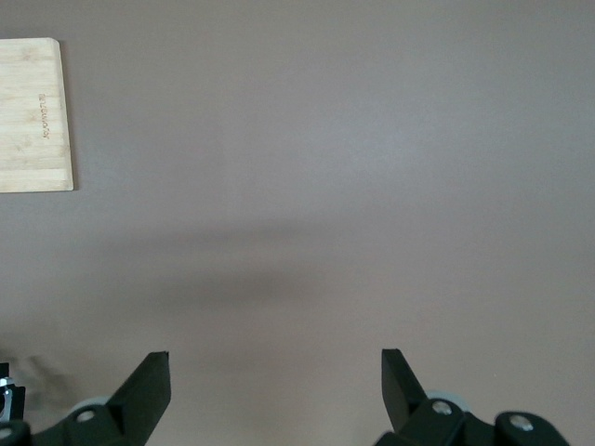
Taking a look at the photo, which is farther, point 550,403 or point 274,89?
point 550,403

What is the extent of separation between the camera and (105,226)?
61.0 cm

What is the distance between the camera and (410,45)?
55.1 centimetres

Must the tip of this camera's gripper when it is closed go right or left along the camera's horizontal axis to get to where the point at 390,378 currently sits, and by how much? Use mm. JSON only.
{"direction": "right", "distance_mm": 45}

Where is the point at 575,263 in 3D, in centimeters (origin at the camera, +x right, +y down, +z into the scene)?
(44.8, 6.4, 58.0)

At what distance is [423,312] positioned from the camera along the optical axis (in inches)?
23.74

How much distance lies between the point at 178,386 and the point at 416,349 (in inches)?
16.71

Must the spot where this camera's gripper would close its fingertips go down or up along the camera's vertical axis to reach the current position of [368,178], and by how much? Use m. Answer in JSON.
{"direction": "up", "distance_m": 0.133}

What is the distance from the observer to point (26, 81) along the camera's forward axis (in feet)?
1.88

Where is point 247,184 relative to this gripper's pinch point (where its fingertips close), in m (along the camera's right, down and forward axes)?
(-0.074, -0.125, 0.426)

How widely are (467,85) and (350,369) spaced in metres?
0.50

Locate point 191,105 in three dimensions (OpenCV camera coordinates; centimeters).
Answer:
(-17.4, -19.2, 57.8)

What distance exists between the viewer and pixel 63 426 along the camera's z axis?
0.325ft

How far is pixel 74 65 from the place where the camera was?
0.58 m

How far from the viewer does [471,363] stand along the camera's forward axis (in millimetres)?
610

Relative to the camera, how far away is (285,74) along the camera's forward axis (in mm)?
565

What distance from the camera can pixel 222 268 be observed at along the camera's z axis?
609mm

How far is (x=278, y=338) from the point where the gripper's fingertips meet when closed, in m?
0.48

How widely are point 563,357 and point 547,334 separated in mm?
49

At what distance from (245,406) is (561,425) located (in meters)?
0.55

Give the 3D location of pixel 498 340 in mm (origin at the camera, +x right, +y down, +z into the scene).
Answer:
(336, 196, 602)

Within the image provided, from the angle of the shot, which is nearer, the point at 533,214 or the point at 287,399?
the point at 533,214

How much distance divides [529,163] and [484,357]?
0.33 m

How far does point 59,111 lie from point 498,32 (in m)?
0.70
